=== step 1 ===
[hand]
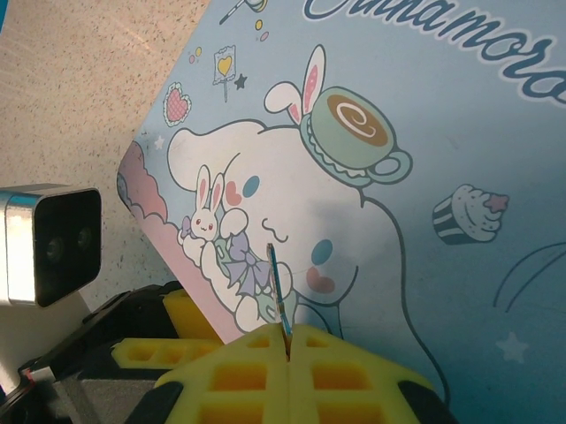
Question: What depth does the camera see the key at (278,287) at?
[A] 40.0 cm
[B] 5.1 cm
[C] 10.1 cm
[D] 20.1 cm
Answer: C

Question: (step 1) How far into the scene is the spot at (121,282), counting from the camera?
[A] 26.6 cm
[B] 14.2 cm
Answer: A

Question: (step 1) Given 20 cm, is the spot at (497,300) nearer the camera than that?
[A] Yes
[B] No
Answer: A

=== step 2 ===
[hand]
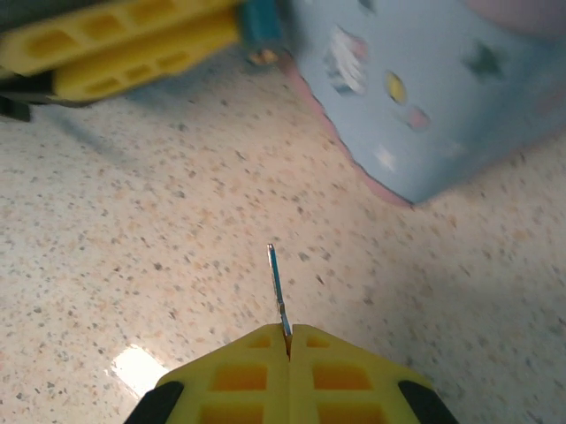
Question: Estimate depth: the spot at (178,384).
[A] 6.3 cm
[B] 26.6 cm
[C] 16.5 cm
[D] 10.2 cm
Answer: A

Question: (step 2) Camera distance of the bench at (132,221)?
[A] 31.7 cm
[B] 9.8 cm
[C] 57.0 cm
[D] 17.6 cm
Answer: D

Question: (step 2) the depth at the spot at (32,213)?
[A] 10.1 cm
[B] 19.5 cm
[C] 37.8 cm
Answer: B

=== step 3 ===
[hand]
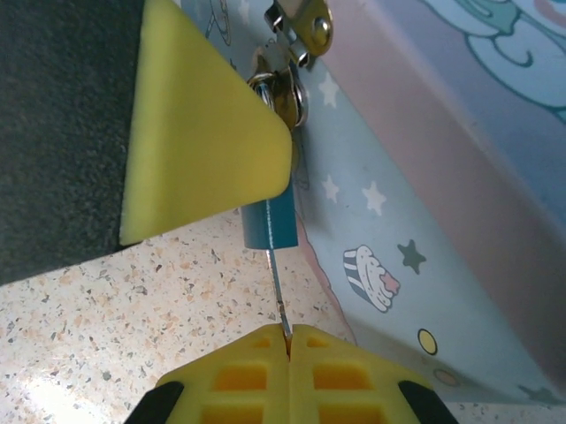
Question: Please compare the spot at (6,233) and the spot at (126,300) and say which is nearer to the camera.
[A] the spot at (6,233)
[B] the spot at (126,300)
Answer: A

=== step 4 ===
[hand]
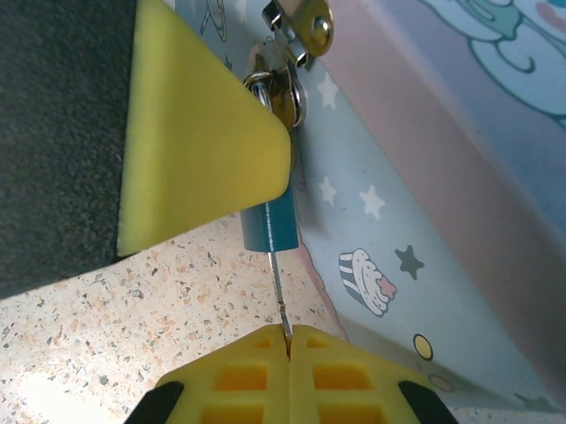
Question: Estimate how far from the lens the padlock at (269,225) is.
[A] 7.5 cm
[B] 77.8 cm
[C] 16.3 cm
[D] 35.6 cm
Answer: A

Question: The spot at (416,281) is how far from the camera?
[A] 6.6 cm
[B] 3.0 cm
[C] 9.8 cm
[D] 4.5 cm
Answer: A

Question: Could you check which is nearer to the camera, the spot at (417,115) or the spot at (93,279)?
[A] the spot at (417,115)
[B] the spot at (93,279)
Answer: A

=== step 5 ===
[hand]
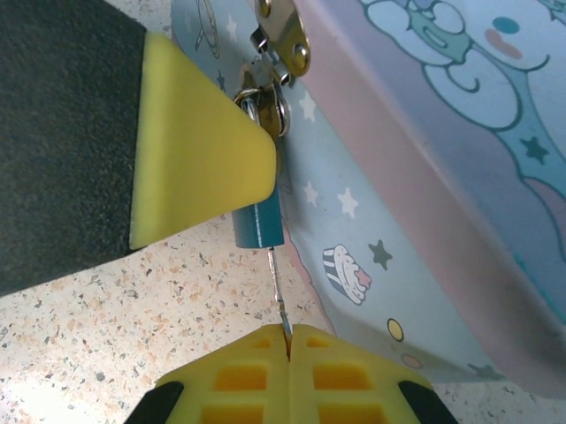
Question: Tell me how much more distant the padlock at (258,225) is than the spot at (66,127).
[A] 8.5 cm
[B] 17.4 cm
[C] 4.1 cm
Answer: C

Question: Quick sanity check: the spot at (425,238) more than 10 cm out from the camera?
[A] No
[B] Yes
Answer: A

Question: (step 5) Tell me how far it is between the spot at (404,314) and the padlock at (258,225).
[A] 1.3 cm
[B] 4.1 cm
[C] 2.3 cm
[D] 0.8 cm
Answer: B

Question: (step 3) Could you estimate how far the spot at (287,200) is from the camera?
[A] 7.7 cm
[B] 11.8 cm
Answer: A

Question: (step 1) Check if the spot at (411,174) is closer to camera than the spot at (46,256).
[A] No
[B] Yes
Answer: B

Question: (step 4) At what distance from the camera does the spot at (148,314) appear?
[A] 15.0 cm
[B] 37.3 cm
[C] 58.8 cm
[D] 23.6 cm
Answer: A

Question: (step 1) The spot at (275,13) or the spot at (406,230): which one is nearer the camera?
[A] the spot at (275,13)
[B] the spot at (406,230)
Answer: B

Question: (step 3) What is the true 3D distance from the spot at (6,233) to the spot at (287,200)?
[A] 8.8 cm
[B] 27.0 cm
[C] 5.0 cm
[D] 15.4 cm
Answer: C

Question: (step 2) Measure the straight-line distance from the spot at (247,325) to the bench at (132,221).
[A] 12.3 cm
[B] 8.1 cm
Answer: B

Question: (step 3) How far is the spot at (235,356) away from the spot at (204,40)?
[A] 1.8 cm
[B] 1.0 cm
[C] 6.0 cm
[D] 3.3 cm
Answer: C

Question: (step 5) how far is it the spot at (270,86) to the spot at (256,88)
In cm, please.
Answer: 0.7 cm.

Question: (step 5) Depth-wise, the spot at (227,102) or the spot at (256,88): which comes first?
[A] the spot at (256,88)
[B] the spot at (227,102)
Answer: B

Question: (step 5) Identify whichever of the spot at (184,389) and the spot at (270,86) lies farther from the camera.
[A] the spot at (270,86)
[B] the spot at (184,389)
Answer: A

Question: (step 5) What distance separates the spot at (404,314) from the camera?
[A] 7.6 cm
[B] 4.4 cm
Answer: A

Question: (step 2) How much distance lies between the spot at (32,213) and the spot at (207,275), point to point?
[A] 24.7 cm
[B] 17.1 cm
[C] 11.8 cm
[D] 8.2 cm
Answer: C

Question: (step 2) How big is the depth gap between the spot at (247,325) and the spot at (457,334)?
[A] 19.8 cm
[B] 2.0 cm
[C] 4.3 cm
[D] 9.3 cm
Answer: B

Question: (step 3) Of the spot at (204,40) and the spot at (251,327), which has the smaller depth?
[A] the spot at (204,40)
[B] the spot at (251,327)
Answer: A

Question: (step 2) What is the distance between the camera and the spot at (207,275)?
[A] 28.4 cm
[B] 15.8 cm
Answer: B

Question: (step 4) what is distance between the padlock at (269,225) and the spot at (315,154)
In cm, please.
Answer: 2.0 cm.

